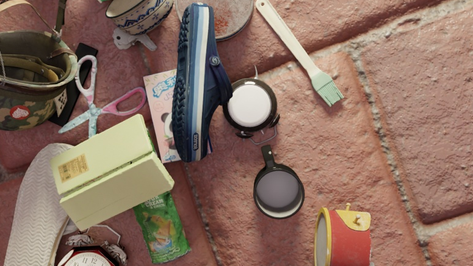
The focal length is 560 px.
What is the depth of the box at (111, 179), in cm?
89.9
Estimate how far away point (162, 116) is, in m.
0.935
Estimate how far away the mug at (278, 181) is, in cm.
90.3
